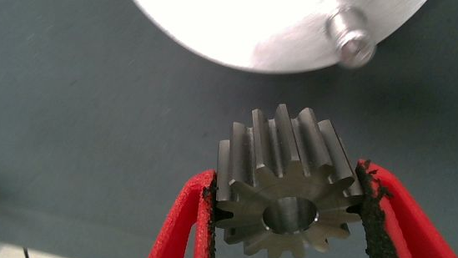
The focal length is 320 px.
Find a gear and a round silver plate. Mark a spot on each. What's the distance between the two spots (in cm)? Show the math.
Gear: at (289, 189), depth ≈ 8.3 cm
Round silver plate: at (249, 18), depth ≈ 13.4 cm
Offset in the image plane ≈ 5.7 cm
Depth offset = 13.4 - 8.3 = 5.1 cm
Straight-line distance = √(offset in the image plane² + depth offset²) = √(5.7² + 5.1²) = 7.6 cm
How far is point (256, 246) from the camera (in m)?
0.095
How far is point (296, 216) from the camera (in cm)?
9.3
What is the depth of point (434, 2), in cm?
13.1
